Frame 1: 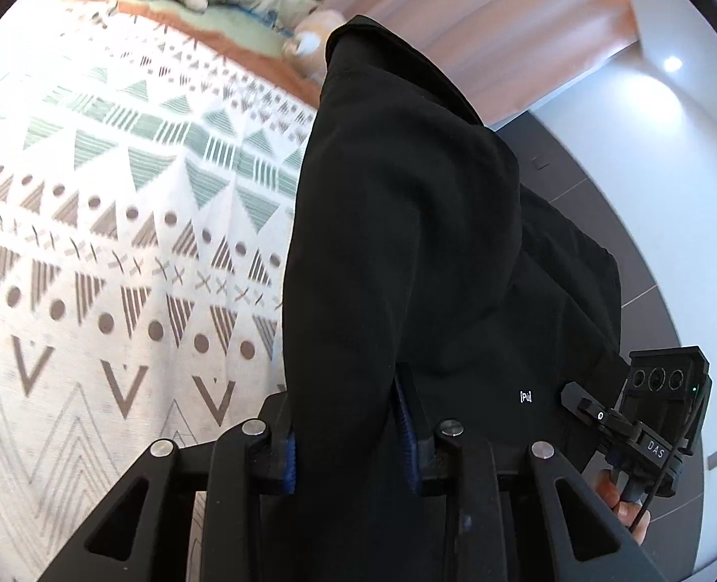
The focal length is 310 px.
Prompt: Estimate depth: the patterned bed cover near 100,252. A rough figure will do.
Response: ~0.17 m

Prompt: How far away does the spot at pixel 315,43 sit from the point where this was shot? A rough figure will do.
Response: ~0.67 m

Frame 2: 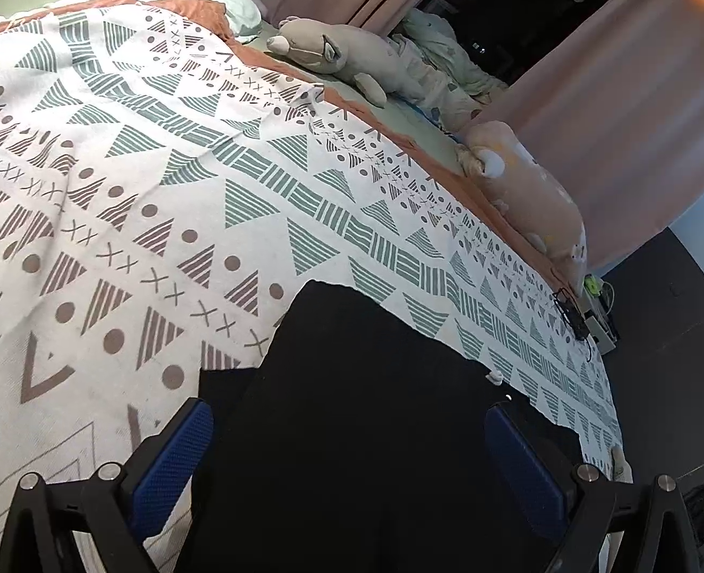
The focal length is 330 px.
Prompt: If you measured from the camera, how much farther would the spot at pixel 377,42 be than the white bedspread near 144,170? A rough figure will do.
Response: ~0.62 m

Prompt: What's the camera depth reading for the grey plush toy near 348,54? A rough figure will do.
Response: ~0.80 m

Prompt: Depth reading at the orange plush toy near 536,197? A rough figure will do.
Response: ~0.89 m

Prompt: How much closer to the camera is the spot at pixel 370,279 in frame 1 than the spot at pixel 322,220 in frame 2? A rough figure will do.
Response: 0.28 m

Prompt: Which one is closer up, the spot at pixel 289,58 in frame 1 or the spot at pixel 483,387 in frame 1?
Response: the spot at pixel 483,387 in frame 1

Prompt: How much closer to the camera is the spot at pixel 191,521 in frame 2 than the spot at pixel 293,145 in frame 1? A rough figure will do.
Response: 0.37 m

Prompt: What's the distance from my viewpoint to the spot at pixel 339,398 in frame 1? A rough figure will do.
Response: ~0.09 m

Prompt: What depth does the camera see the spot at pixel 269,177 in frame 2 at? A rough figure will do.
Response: ~0.37 m

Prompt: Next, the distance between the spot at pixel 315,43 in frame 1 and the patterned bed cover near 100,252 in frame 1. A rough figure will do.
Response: ~0.85 m

